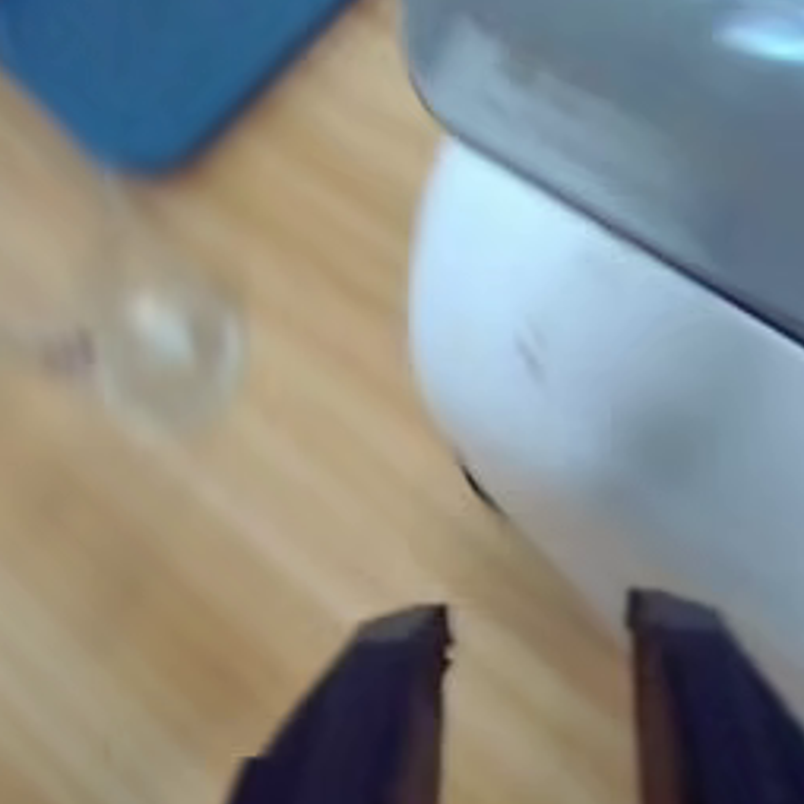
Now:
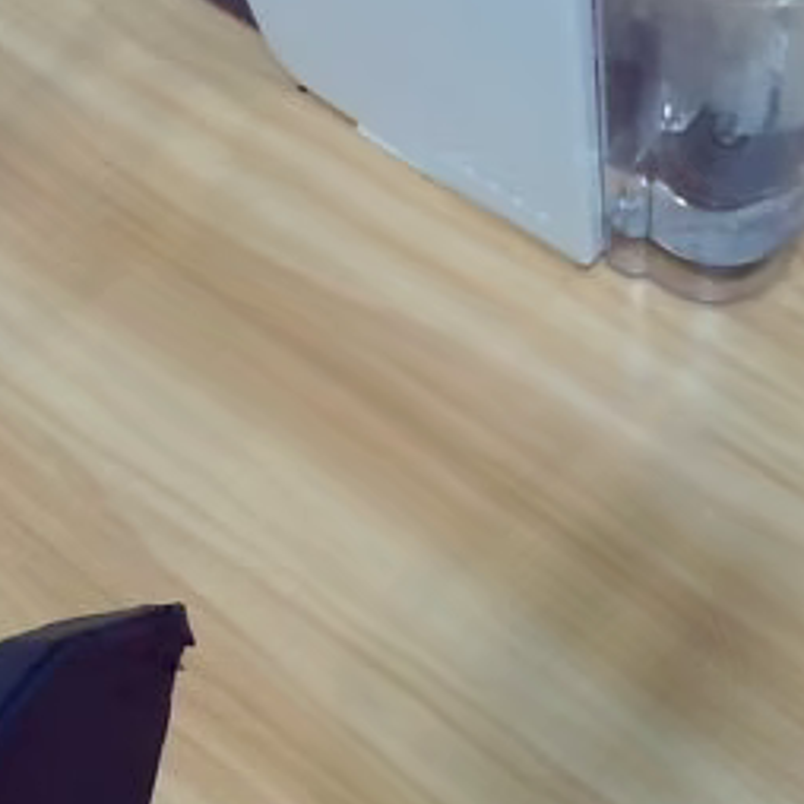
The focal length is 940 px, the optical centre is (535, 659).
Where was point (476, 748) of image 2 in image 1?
out of view
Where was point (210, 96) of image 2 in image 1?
[522, 656]
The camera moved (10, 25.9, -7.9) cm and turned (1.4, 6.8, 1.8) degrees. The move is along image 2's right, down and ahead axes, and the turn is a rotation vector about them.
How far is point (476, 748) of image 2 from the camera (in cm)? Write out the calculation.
In image 1: out of view, so can't triangulate
Depth: about 35.0 cm
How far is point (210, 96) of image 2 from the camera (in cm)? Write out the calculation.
In image 1: (522, 656)
Lens distortion: small
Corrected for the turn = (522, 656) rotated by (-1.4, -6.8, -1.8) degrees = (410, 681)
Disparity in y = 681 - 96 = 585 px
Pixels from centre = 681 - 659 = 22 px
Depth = (focal length * move down - pixels from centre * move ahead) / disparity = (940 * 25.9 - 22 * (-7.9)) / 585 = (24346 - (-173.8)) / 585 = 24519.8 / 585 = 41.9 cm
